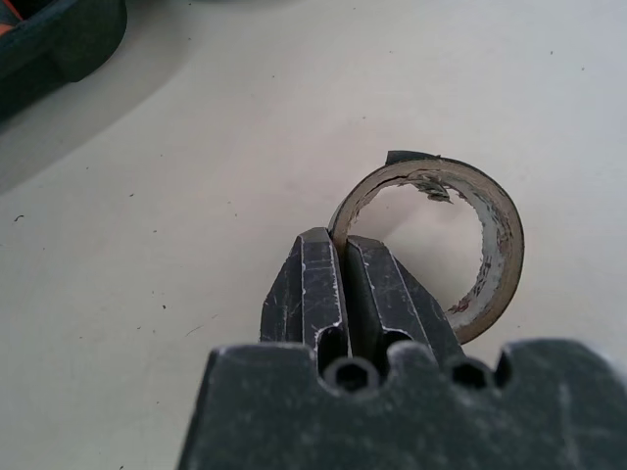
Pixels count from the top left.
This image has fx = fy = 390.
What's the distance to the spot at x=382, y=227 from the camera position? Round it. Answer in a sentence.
Seen from the camera, the spot at x=382, y=227 lies at a depth of 11 centimeters.

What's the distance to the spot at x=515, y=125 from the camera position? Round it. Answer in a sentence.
Seen from the camera, the spot at x=515, y=125 lies at a depth of 13 centimeters.

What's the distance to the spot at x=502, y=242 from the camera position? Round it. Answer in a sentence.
Seen from the camera, the spot at x=502, y=242 lies at a depth of 10 centimeters.

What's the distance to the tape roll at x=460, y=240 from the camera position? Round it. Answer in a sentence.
Seen from the camera, the tape roll at x=460, y=240 lies at a depth of 11 centimeters.

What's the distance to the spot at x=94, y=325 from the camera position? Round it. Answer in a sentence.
Seen from the camera, the spot at x=94, y=325 lies at a depth of 11 centimeters.

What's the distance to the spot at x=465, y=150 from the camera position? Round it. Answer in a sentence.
Seen from the camera, the spot at x=465, y=150 lies at a depth of 13 centimeters.

